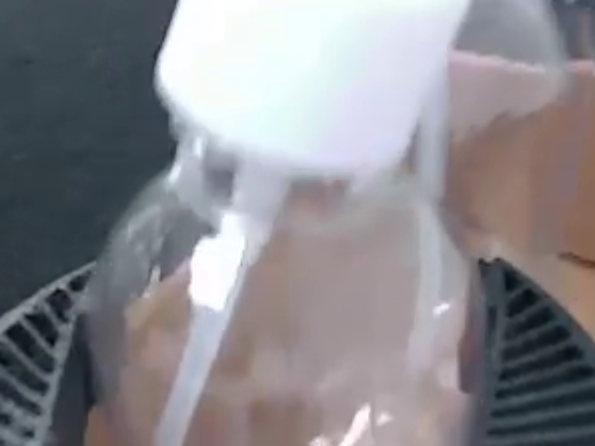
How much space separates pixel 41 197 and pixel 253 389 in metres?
0.20

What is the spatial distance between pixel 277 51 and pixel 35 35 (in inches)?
11.90

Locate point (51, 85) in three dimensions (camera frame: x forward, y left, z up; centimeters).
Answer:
(34.0, 9.5, 5.3)

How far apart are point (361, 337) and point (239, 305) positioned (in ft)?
0.05

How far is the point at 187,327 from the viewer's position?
0.10 metres

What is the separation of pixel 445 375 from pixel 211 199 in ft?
0.12

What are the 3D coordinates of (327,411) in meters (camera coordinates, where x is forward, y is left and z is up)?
(0.112, -0.003, -0.022)

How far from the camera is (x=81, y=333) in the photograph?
116 millimetres

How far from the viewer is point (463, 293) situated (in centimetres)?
11.8

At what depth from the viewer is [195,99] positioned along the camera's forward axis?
0.10 m

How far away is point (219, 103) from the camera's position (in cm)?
9.4

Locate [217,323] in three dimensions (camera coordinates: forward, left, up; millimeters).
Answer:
(105, 9, -11)

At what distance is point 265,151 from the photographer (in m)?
0.10

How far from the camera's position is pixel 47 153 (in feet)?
1.01

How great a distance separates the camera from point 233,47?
0.302 feet

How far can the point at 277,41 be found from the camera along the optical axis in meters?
0.09
